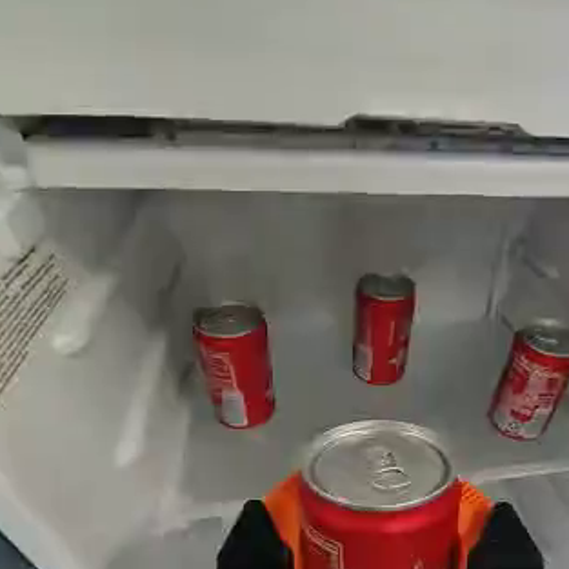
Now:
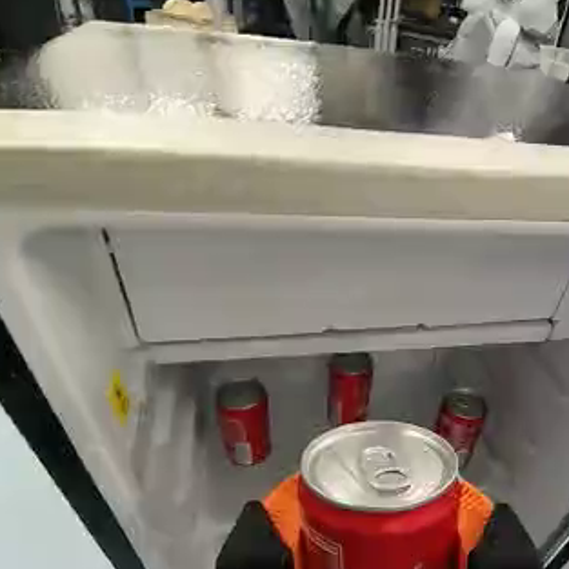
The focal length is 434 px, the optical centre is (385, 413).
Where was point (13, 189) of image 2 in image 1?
out of view
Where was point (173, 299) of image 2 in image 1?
[39, 0]
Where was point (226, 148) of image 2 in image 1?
out of view
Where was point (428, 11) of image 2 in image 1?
out of view
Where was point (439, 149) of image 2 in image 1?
out of view
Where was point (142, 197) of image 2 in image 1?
out of view
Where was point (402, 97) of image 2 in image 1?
out of view
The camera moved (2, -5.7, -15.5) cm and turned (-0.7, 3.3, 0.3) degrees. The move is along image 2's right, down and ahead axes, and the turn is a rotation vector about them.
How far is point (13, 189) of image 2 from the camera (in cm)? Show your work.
Match in image 1: out of view, so can't triangulate
Depth by eye ≈ 14.9 cm
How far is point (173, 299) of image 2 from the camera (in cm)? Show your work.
Match in image 1: (39, 0)
Lens distortion: too large to triangulate
Depth by eye ≈ 27.6 cm
